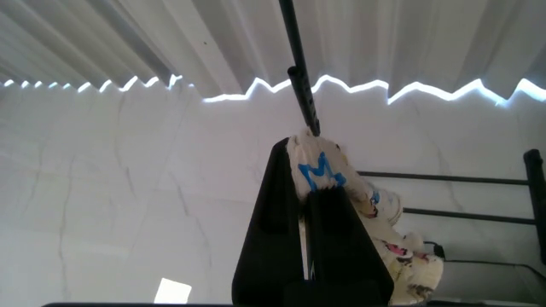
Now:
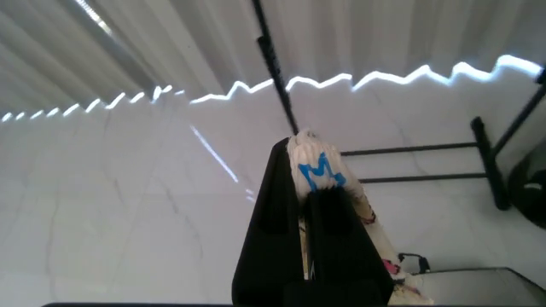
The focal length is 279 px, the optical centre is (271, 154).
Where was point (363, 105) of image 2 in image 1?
[399, 118]
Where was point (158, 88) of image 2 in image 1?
[173, 75]
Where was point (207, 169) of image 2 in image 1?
[220, 172]
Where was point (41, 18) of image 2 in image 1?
out of view
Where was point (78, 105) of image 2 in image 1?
[90, 84]
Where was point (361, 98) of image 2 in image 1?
[397, 112]
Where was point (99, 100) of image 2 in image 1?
[111, 81]
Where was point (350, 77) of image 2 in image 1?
[386, 85]
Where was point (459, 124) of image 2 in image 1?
[510, 155]
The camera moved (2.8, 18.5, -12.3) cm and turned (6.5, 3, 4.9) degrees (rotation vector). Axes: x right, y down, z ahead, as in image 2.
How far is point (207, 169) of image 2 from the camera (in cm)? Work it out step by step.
Same point in image 1: (220, 172)
Lens distortion: small
Corrected for the turn = (220, 172) rotated by (-6.5, -3, -4.9) degrees = (207, 210)
Shift in y = 210 - 169 = 41 px
Pixels from centre = 210 - 154 = 56 px
Depth = (focal length * move down - pixels from centre * move ahead) / shift = (279 * 18.5 - 56 * (-12.3)) / 41 = (5161.5 - (-688.8)) / 41 = 5850.3 / 41 = 142.7 cm
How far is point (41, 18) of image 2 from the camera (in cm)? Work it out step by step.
Same point in image 1: out of view, so can't triangulate
Depth: about 135.4 cm
